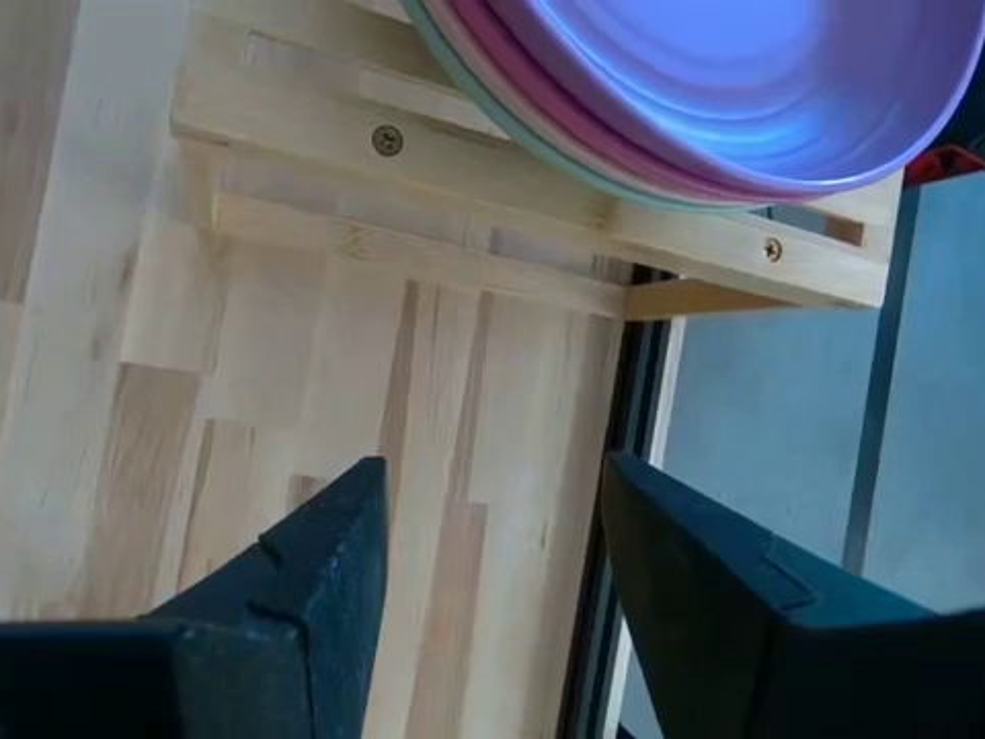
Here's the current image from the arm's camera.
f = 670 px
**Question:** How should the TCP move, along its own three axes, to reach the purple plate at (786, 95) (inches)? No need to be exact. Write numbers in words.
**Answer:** Three inches right, two inches up and four inches forward

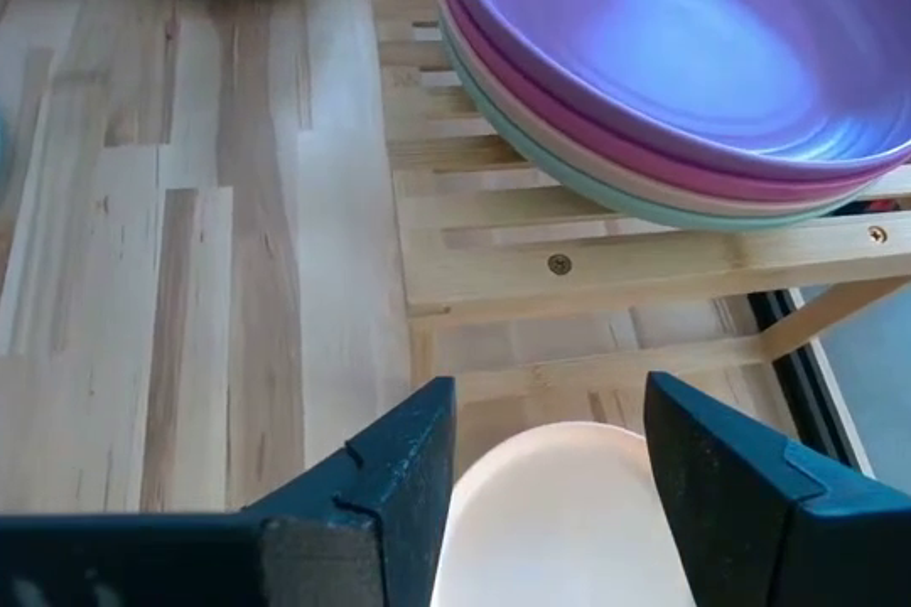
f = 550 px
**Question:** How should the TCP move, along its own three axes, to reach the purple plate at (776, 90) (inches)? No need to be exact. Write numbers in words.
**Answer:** Four inches right, two inches up and five inches forward

